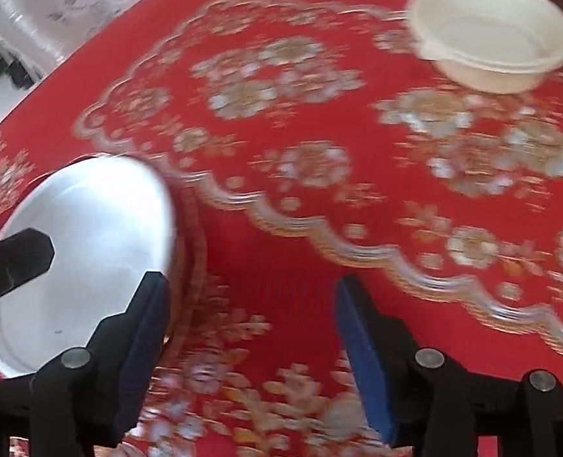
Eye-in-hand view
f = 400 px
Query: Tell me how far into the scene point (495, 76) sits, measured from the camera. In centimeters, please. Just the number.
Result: 24.7
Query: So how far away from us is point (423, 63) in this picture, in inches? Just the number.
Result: 12.3
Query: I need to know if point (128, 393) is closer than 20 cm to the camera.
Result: yes
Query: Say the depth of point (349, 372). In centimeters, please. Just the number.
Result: 20.1
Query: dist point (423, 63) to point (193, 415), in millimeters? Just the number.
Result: 317
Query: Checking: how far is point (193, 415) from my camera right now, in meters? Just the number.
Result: 0.203
